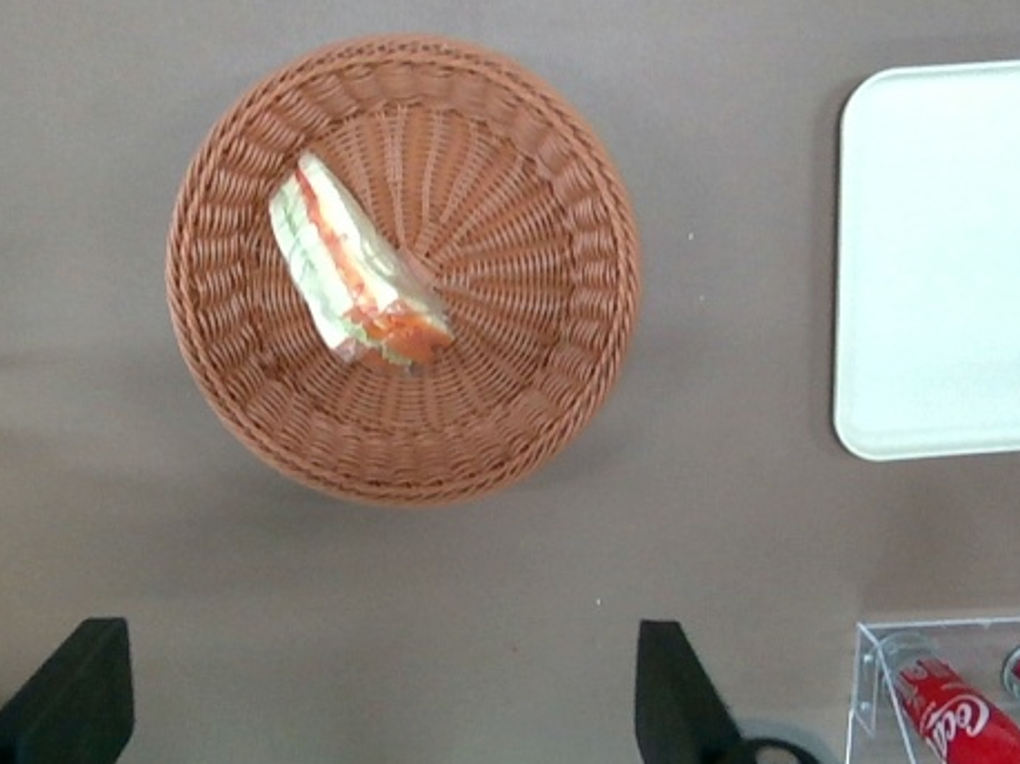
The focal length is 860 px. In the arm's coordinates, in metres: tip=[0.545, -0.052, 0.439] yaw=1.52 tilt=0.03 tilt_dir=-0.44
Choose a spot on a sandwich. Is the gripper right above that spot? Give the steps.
Sandwich: at (356, 269)
Spot straight below the gripper: (437, 329)
Gap right in the image ≈ -0.044 m
Gap up in the image ≈ 0.039 m
Image right, in the arm's axes = (cos(yaw), sin(yaw)) = (cos(1.52), sin(1.52)) = (0.051, 0.999)
Image up, in the arm's axes = (-sin(yaw), cos(yaw)) = (-0.999, 0.051)
Move = gap right × image right + gap up × image up = -0.044 × (0.051, 0.999) + 0.039 × (-0.999, 0.051) = (-0.041, -0.042) m
Goal = tip + move = (0.545, -0.052) + (-0.041, -0.042) = (0.504, -0.094) m
Distance to move = √((-0.041)² + (-0.042)²) = 0.059 m
Lined up (within 0.02 m)? 0.059 ≥ 0.02, so no
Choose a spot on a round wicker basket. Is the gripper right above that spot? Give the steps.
Round wicker basket: at (521, 396)
Spot straight below the gripper: (437, 329)
Gap right in the image ≈ 0.054 m
Gap up in the image ≈ -0.054 m
Image right, in the arm's axes = (cos(yaw), sin(yaw)) = (cos(1.52), sin(1.52)) = (0.051, 0.999)
Image up, in the arm's axes = (-sin(yaw), cos(yaw)) = (-0.999, 0.051)
Move = gap right × image right + gap up × image up = 0.054 × (0.051, 0.999) + (-0.054) × (-0.999, 0.051) = (0.057, 0.051) m
Goal = tip + move = (0.545, -0.052) + (0.057, 0.051) = (0.602, -0.001) m
Distance to move = √(0.057² + 0.051²) = 0.076 m
Lined up (within 0.02 m)? 0.076 ≥ 0.02, so no
